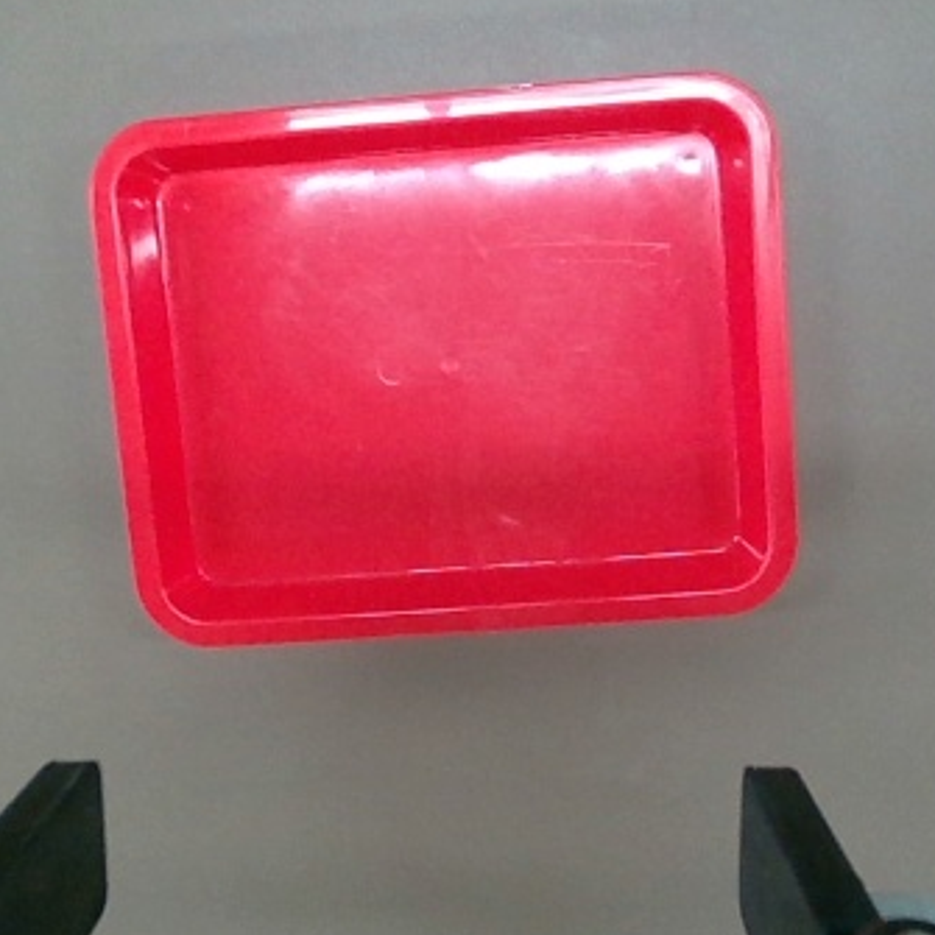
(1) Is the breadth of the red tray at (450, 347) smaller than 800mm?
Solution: Yes.
